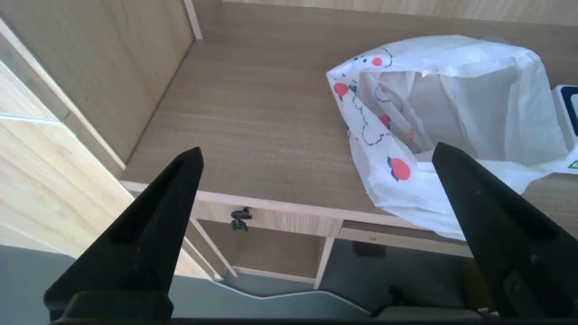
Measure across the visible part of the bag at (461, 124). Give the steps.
Physical span: about 28.7 cm
Endpoints: (357, 170), (549, 87)
Span in pixels = sqrt((549 - 357)^2 + (170 - 87)^2) = 209 px
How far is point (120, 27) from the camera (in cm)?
37.7
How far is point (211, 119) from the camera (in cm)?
46.8
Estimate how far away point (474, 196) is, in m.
0.101
